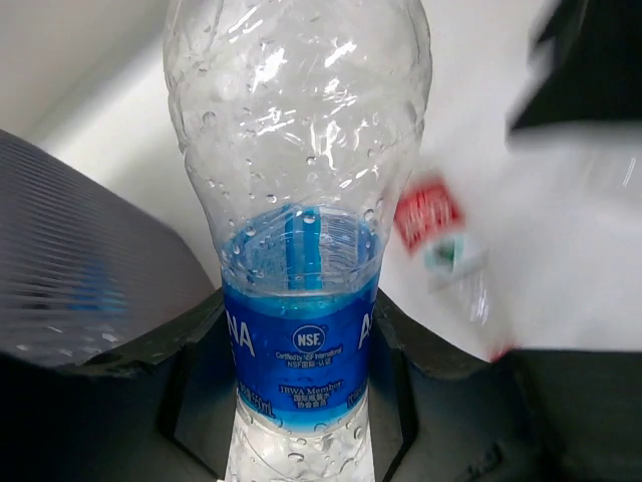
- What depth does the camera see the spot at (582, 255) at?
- 40.8 cm
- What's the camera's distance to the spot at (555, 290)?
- 40.5 cm
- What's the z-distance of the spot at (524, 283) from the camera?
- 41.1 cm
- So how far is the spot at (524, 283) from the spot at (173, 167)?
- 43.9 cm
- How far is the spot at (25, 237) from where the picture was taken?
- 18.9 cm
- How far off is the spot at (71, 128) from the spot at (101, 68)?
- 9.3 cm
